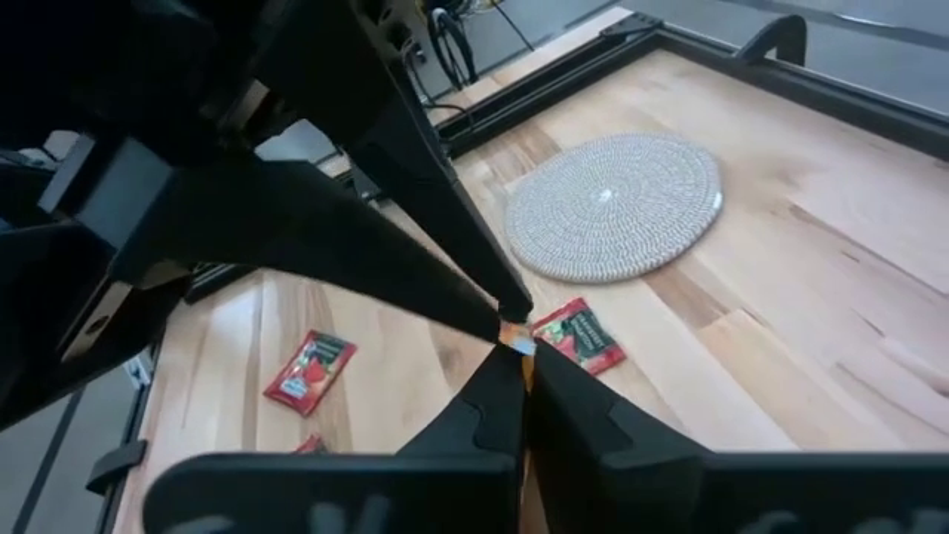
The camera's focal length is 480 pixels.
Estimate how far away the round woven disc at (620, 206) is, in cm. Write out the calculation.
Real size: about 18.8 cm
Opposite edges: (507, 229), (720, 187)
Size in the image = sqrt((720 - 507)^2 + (229 - 187)^2) = 217 px
Distance = focal length * real size / size in the image = 480 * 18.8 / 217 = 41.6 cm
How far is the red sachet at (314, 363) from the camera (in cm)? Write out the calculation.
Real size: about 7.3 cm
Opposite edges: (286, 404), (334, 336)
Size in the image = sqrt((334 - 286)^2 + (404 - 336)^2) = 83 px
Distance = focal length * real size / size in the image = 480 * 7.3 / 83 = 42.2 cm
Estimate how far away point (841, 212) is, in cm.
35.0
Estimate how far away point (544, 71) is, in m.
0.64
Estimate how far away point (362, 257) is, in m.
0.10
